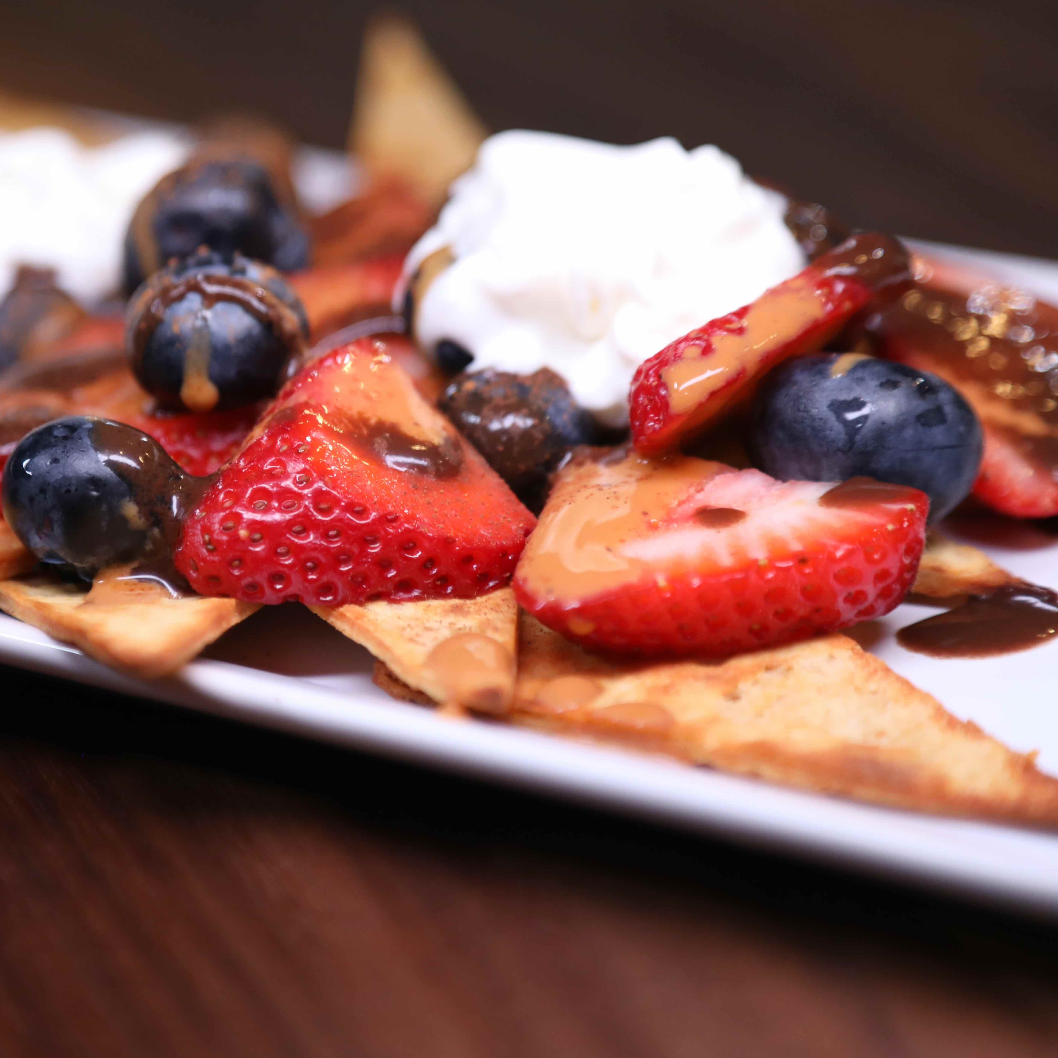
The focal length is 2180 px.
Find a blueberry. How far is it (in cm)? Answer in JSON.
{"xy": [865, 427], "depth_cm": 16.4}
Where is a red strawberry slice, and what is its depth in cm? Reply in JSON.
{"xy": [714, 554], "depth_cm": 15.6}
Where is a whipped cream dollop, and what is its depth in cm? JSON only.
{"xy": [594, 257], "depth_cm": 17.8}
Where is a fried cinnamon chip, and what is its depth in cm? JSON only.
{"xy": [802, 730], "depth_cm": 14.9}
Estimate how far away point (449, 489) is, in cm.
16.7
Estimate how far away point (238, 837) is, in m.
0.153
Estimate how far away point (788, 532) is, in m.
0.158
